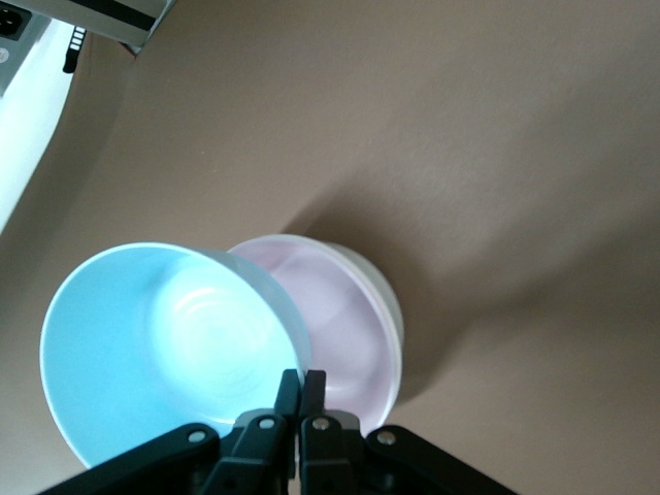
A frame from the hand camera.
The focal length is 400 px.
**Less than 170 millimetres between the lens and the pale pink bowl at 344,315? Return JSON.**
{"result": false}

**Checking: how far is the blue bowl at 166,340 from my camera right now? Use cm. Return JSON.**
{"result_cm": 19.6}

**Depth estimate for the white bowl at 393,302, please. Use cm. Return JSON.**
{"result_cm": 22.3}

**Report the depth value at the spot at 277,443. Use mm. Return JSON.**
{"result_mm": 109}

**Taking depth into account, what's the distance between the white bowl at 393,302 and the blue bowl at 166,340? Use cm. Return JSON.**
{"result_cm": 12.0}

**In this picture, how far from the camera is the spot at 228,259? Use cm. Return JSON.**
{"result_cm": 15.6}

